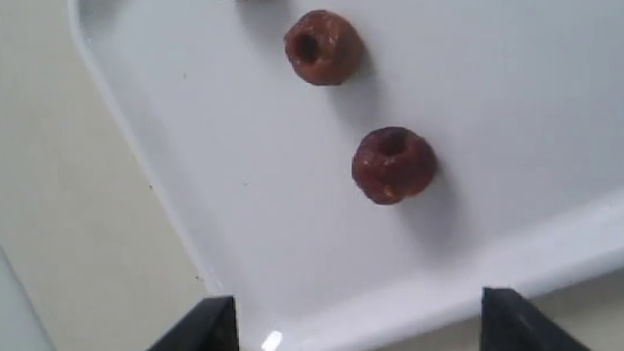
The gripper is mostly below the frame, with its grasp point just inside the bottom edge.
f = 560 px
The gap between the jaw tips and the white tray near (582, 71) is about 0.10 m.
